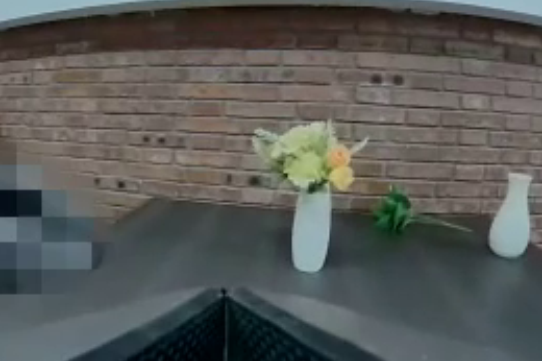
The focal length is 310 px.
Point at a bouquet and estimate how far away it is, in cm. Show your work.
Location: (303, 157)
Endpoints: (308, 124), (312, 191)
Size in pixels = sqrt((312 - 308)^2 + (191 - 124)^2) = 67 px
True size ≈ 12.8 cm
Distance = focal length * true size / size in pixels = 310 * 12.8 / 67 = 59.2 cm
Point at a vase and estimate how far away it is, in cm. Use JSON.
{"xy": [507, 238], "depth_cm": 60.8}
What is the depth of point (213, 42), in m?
1.063
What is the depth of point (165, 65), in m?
1.105
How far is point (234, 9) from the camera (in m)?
1.038
